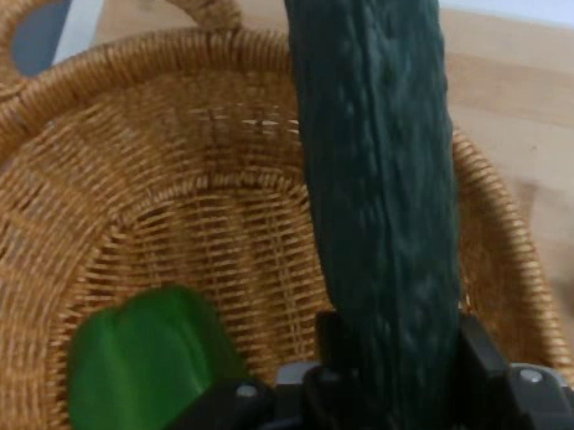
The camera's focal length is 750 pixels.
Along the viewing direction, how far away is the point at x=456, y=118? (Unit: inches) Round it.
approximately 13 in
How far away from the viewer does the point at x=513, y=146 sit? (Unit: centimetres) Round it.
approximately 32 cm
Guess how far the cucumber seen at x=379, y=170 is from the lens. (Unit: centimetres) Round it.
approximately 15 cm
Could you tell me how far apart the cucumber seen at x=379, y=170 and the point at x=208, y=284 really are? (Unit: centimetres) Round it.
approximately 20 cm
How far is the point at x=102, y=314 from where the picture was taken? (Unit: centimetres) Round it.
approximately 30 cm
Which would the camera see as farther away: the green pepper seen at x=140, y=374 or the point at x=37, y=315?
the point at x=37, y=315
